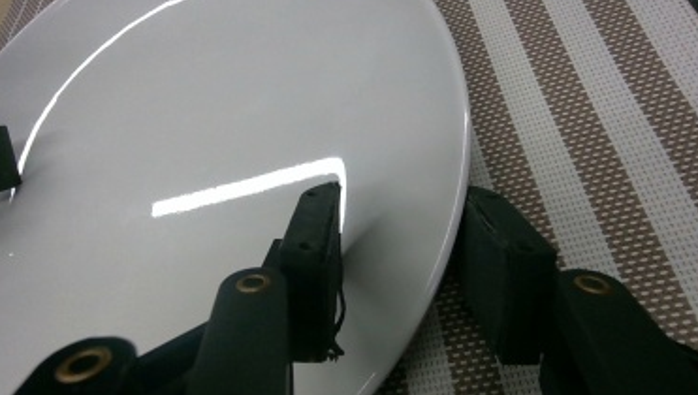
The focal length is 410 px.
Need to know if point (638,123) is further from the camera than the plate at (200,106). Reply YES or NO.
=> NO.
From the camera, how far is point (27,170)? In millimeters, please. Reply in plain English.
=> The distance from the camera to point (27,170) comes out to 170 mm.
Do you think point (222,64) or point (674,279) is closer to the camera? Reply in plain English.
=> From the camera's viewpoint, the closer of point (222,64) and point (674,279) is point (674,279).
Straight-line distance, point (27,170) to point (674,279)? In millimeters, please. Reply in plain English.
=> The Euclidean distance from point (27,170) to point (674,279) measures 223 mm.
